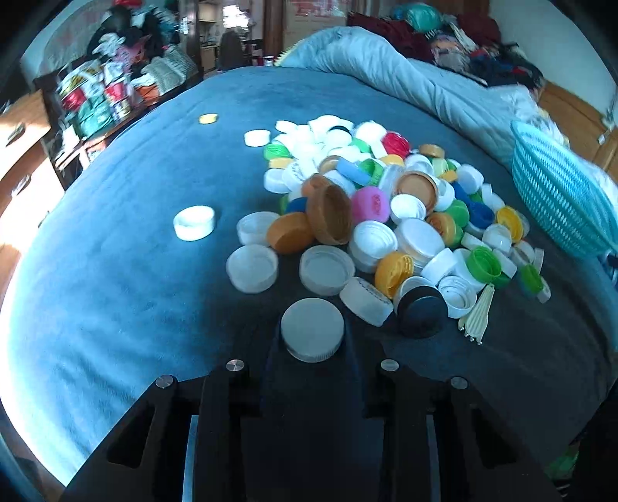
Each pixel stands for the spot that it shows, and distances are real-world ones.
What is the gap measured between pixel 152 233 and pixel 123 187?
4.76 inches

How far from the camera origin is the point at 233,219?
0.593 ft

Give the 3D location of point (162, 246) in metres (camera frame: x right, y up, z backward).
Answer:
(-0.114, 0.012, -0.159)

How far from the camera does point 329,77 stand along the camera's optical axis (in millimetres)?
698

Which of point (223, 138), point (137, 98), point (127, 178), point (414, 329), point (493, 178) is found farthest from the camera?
point (137, 98)

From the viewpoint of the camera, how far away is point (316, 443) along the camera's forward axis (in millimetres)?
89

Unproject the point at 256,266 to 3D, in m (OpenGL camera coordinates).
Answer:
(-0.032, -0.003, -0.138)

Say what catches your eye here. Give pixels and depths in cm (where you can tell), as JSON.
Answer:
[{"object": "brown cap", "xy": [333, 214], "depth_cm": 14.3}, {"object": "blue blanket", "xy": [115, 270], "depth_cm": 14.0}, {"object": "small yellow cap", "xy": [208, 119], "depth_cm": 33.0}, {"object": "turquoise basket", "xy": [557, 200]}, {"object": "pale grey cap", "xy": [312, 328], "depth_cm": 11.1}, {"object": "black cap", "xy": [421, 311], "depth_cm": 11.7}]

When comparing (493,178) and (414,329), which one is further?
(493,178)

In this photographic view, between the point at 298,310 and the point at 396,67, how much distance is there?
79.8 cm

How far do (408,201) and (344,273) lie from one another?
89 mm

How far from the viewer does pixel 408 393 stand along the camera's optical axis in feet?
0.20

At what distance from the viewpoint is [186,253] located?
0.16 meters

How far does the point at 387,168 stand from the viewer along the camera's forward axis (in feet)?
0.57

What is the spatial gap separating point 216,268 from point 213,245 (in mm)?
23

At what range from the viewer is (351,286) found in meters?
0.13

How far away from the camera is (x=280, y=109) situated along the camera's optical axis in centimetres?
38.0

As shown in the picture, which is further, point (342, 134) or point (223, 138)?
point (223, 138)
